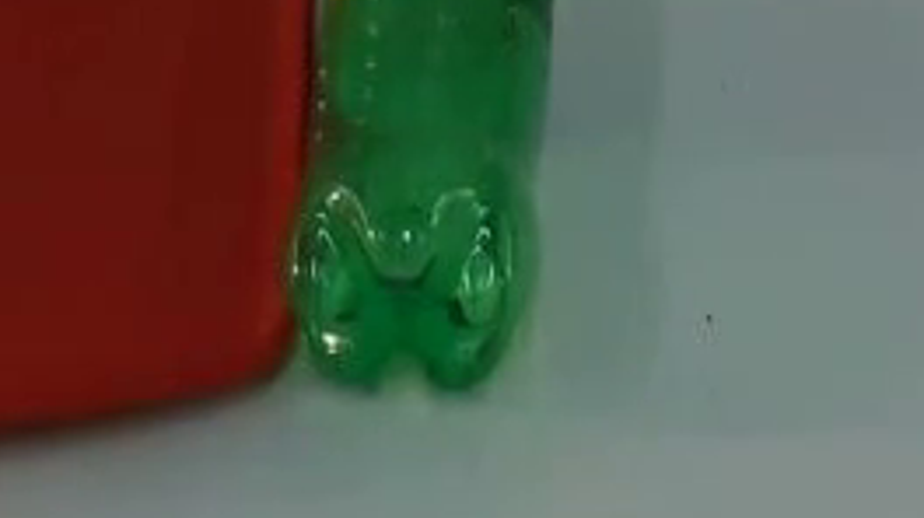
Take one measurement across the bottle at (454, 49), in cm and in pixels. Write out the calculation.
Real size ≈ 5.6 cm
Endpoints: (324, 40), (548, 57)
Apparent size = sqrt((548 - 324)^2 + (57 - 40)^2) = 225 px
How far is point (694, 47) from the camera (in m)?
0.594
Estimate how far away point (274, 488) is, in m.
0.499
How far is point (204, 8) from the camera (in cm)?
61.4
